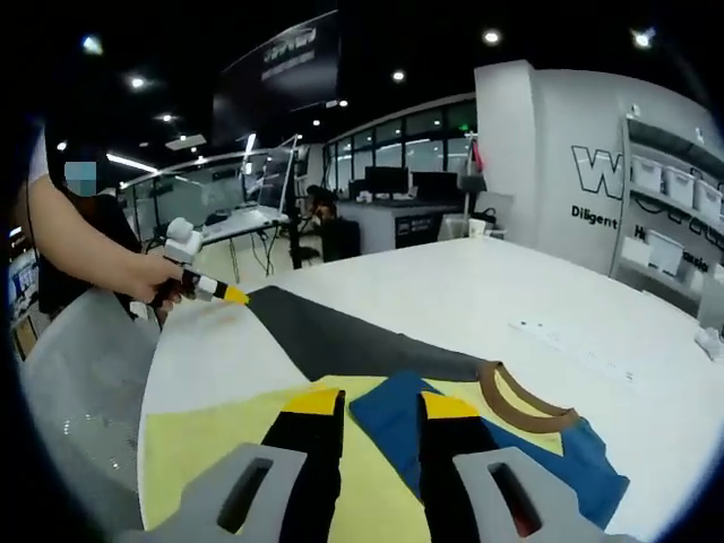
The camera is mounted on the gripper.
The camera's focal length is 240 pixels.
### am i right that point (269, 186) is further from camera than point (483, 350)
True or false?
True.

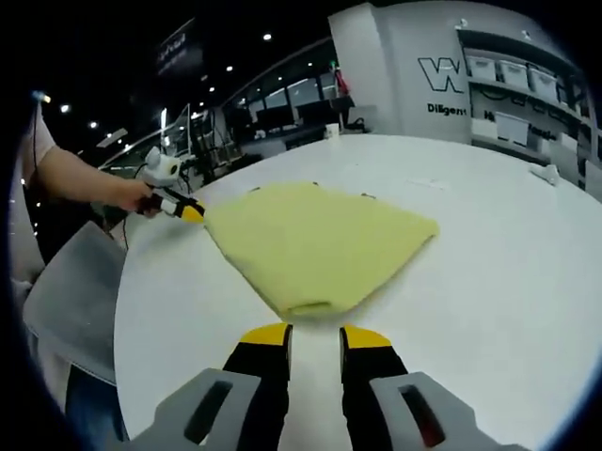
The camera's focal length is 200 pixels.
### am i right that point (395, 325) is further from camera than point (366, 109)
True or false?
False.

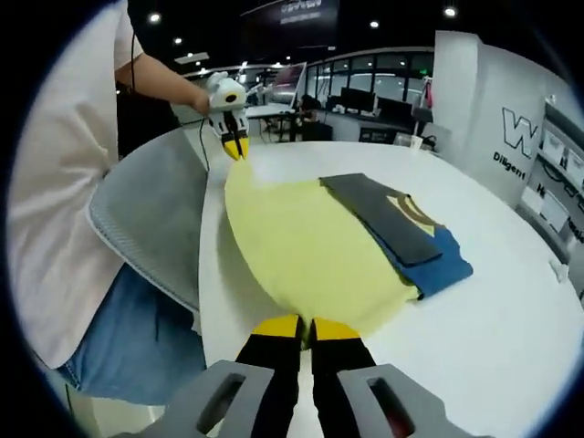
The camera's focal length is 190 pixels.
### am i right that point (431, 92) is further from camera than point (224, 169)
True or false?
True.

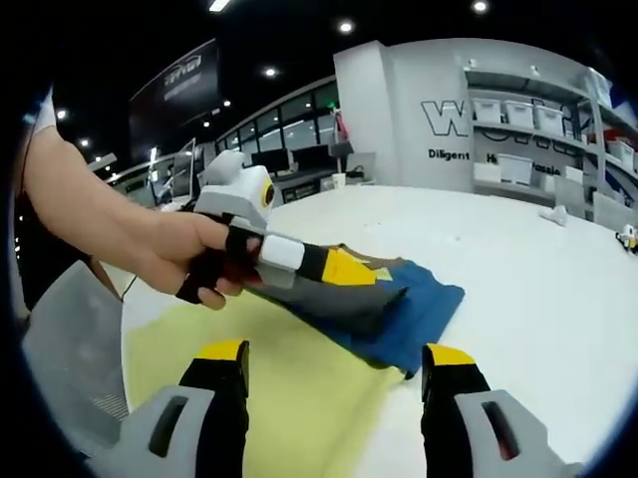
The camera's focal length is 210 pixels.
### am i right that point (306, 309) is further from camera than point (478, 330)
True or false?
True.

